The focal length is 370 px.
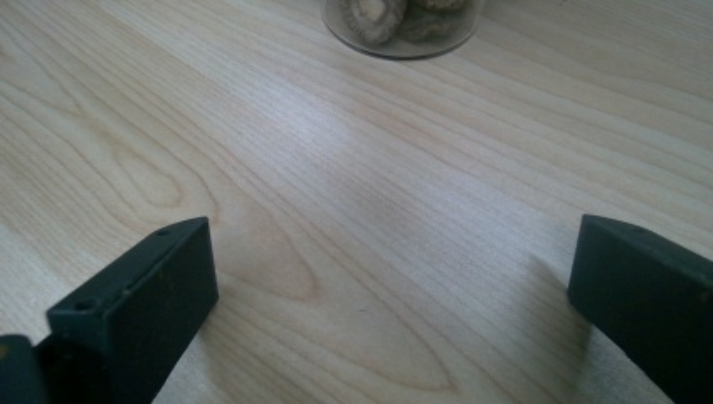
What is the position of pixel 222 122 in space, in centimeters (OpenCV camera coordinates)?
(-3.7, -2.2, 10.2)

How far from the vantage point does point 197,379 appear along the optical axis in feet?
0.236

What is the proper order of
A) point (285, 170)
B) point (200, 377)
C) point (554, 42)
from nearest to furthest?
point (200, 377), point (285, 170), point (554, 42)

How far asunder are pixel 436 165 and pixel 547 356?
0.162 feet

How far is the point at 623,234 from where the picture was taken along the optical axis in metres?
0.058

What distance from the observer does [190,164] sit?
0.315 feet

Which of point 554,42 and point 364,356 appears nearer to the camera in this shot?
point 364,356

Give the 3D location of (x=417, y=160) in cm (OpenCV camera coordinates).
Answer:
(1.6, -1.1, 9.6)

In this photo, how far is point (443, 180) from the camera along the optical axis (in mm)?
93

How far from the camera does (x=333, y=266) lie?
8.3cm

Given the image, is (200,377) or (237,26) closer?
(200,377)

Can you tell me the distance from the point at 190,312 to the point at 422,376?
4.5 centimetres

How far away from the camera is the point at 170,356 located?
53 millimetres

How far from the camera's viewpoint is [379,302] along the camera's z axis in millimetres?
79

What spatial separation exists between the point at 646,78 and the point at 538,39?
33mm

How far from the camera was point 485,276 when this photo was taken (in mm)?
81

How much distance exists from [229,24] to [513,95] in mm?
94

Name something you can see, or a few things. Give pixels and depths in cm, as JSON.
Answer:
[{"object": "jar", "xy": [401, 24], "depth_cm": 10.6}]
